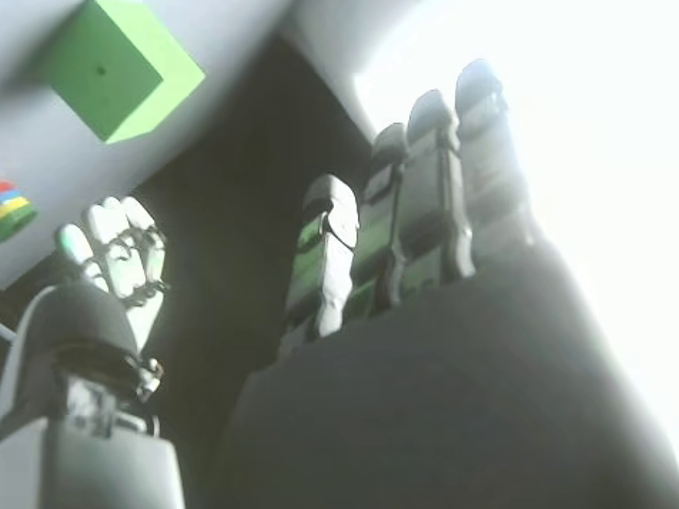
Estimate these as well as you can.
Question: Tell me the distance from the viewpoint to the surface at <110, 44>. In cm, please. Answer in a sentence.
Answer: The distance from the camera to the surface at <110, 44> is 29.0cm.

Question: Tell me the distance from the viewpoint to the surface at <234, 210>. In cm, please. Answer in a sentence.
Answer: The distance from the camera to the surface at <234, 210> is 91.7cm.

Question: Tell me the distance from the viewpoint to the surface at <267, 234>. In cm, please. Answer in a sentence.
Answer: The distance from the camera to the surface at <267, 234> is 90.5cm.

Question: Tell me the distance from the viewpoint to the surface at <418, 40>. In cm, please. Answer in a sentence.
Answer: The distance from the camera to the surface at <418, 40> is 53.1cm.

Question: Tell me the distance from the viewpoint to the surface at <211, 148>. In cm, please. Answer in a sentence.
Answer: The distance from the camera to the surface at <211, 148> is 93.1cm.

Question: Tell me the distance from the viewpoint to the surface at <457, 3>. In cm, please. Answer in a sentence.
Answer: The distance from the camera to the surface at <457, 3> is 48.1cm.

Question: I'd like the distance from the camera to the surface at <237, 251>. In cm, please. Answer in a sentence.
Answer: The estimated depth of the surface at <237, 251> from the camera is 90.9cm.

